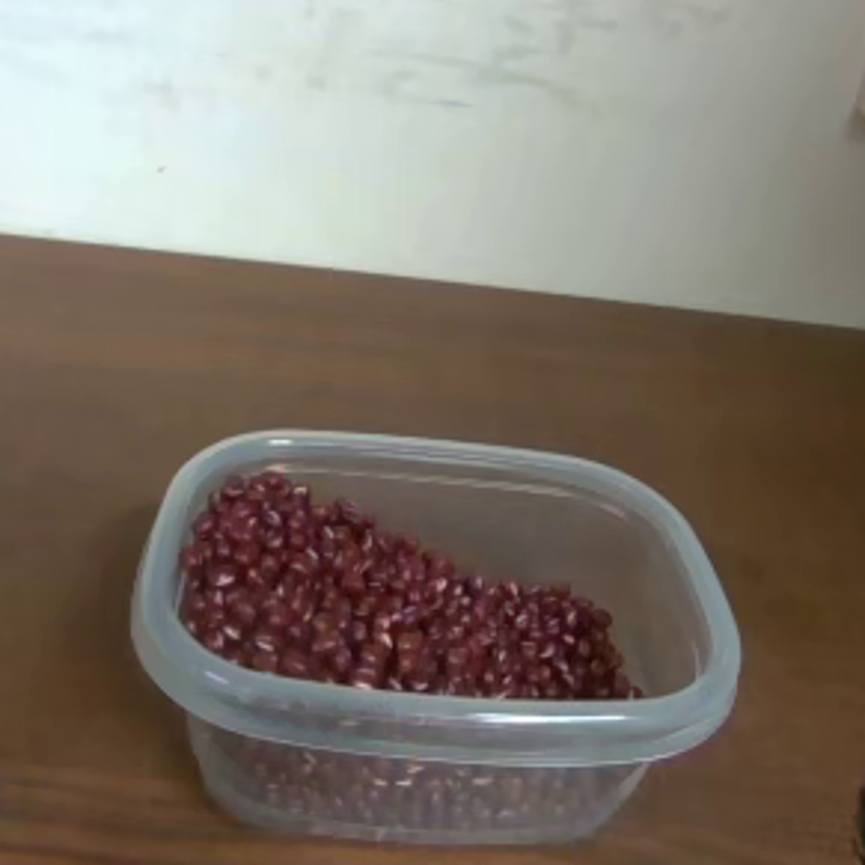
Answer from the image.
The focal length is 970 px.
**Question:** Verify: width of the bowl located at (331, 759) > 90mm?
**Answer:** Yes.

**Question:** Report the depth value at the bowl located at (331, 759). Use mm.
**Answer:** 246mm.

